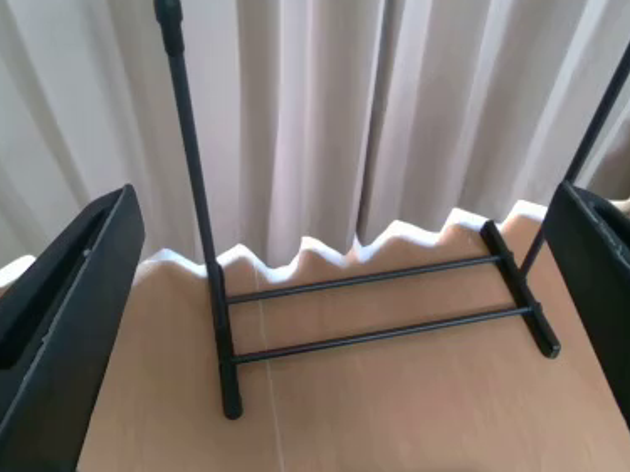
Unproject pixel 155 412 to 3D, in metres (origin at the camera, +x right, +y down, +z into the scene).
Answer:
(-0.349, 0.383, 1.205)

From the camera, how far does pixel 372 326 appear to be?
134.7 centimetres

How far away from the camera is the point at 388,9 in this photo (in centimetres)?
95.4

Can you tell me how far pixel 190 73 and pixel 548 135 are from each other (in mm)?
915

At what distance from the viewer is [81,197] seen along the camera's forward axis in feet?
3.985

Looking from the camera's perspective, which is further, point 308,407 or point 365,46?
point 308,407

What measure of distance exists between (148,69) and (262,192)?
0.373m

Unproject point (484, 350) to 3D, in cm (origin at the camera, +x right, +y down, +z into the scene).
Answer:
(40.0, 26.8, 131.3)

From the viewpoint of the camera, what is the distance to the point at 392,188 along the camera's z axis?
53.83 inches

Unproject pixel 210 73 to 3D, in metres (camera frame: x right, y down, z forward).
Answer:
(-0.195, -0.306, 1.023)

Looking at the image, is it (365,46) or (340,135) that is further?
(340,135)

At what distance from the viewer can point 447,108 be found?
3.892 feet

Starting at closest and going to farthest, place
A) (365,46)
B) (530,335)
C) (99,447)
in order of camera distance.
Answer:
(365,46), (99,447), (530,335)

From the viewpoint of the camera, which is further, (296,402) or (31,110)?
(296,402)

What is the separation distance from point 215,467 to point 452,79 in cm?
93.0

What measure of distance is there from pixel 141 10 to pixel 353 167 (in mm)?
535

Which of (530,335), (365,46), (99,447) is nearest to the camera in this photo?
(365,46)

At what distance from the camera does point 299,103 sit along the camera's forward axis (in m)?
1.134

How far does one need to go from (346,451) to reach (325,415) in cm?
8.7

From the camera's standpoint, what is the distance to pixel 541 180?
150.9 centimetres

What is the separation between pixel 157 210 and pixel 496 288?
874mm

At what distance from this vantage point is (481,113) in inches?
50.49

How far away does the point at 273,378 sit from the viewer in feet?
4.127
